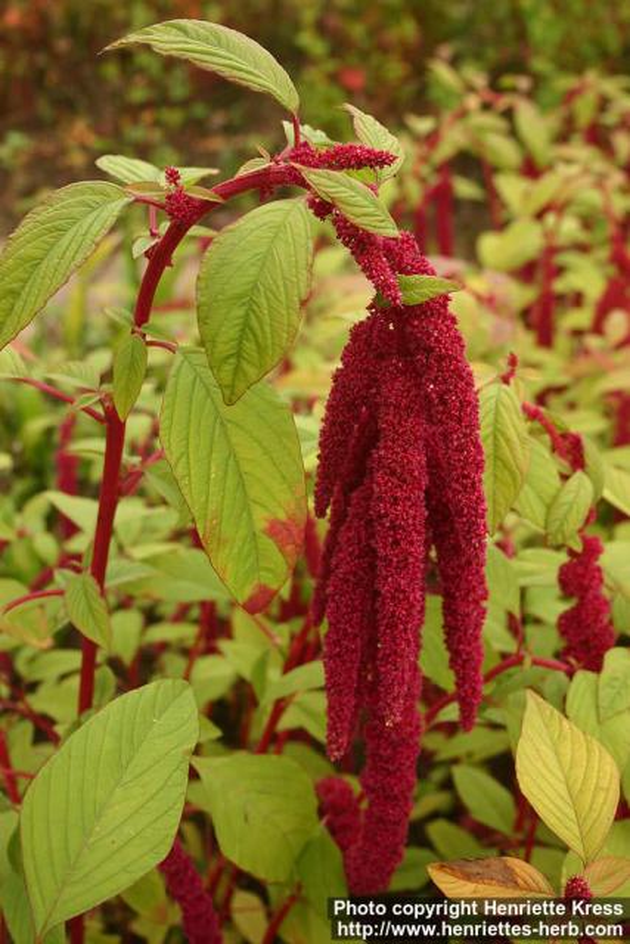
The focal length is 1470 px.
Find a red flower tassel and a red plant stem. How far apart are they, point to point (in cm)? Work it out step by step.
Red flower tassel: at (390, 527), depth ≈ 66.1 cm
Red plant stem: at (118, 425), depth ≈ 74.8 cm
Difference in the image plane ≈ 14.2 cm
Depth difference = 74.8 − 66.1 = 8.7 cm
Distance = √(difference in the image plane² + depth difference²) = √(14.2² + 8.7²) = 16.7 cm
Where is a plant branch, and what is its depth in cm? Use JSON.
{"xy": [493, 674], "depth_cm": 89.0}
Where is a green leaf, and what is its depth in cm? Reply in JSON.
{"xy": [236, 478], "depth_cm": 68.7}
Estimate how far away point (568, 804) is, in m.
0.718
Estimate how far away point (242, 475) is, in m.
0.687
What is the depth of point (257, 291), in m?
0.621
